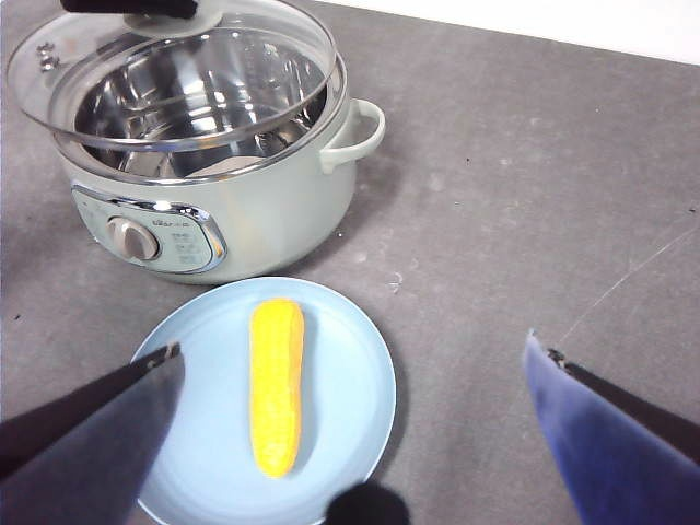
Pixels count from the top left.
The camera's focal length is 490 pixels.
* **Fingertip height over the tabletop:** 23.6 cm
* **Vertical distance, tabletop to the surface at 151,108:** 8.5 cm
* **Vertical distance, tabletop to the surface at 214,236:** 8.7 cm
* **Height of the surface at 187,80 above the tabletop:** 9.6 cm
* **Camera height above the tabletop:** 35.8 cm
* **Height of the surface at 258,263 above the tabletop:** 4.1 cm
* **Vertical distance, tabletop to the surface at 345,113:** 12.3 cm
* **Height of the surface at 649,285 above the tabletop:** 0.0 cm
